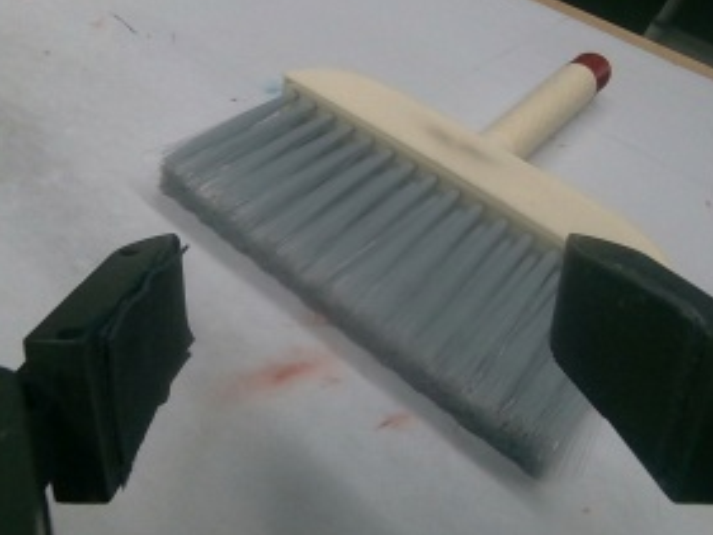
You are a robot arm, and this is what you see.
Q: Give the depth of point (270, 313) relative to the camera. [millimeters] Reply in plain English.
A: The distance from the camera to point (270, 313) is 165 mm.
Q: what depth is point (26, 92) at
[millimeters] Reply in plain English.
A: The z-distance from the camera to point (26, 92) is 210 mm.
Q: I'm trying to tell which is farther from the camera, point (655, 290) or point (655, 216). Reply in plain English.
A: From the camera's viewpoint, the farther of point (655, 290) and point (655, 216) is point (655, 216).
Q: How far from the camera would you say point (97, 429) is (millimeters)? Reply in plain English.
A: Looking through the camera, point (97, 429) is about 66 mm away.
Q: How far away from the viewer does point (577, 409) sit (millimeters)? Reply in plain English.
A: The camera sees point (577, 409) at a depth of 157 mm.
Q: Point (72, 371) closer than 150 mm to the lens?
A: yes
